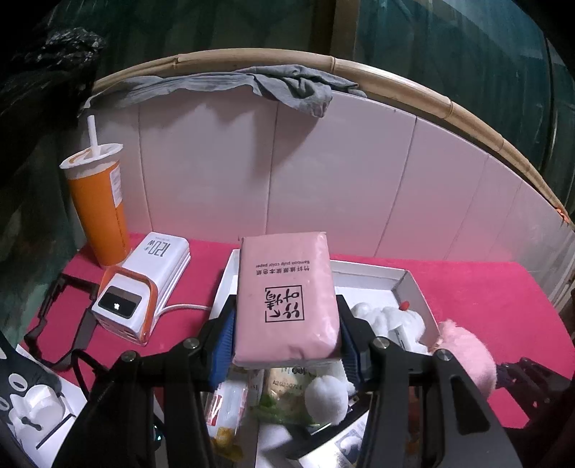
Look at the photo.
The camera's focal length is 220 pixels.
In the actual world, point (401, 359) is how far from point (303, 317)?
Looks like 46 mm.
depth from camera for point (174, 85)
Around 201 mm.
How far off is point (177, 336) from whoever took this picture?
Point (177, 336) sits about 204 mm away.
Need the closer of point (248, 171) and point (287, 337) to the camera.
Point (287, 337) is nearer the lens.
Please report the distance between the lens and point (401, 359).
The depth is 64 mm.
